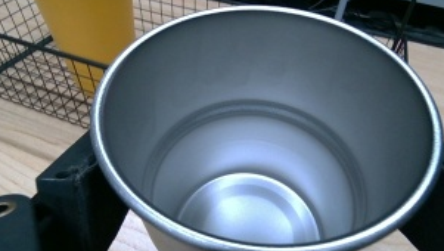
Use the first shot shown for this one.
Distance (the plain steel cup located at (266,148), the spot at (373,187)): 4.7cm
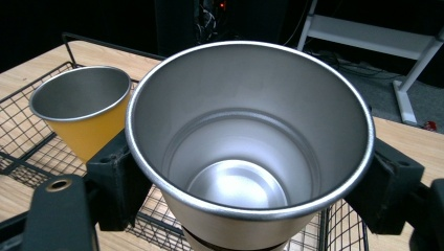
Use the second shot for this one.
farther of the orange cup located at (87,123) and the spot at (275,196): the orange cup located at (87,123)
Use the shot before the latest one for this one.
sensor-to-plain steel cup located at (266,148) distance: 12.8cm
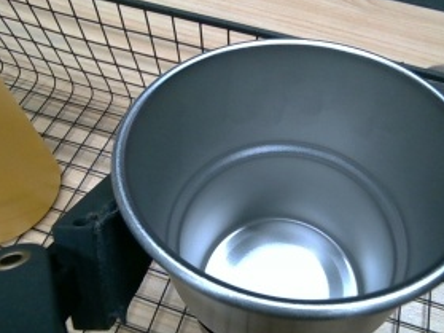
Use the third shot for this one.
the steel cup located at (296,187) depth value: 12.0cm
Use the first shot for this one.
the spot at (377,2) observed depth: 187.5cm
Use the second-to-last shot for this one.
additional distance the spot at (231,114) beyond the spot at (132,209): 4.1cm
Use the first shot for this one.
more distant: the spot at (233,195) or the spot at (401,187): the spot at (233,195)
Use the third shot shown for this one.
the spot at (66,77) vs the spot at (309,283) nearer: the spot at (309,283)
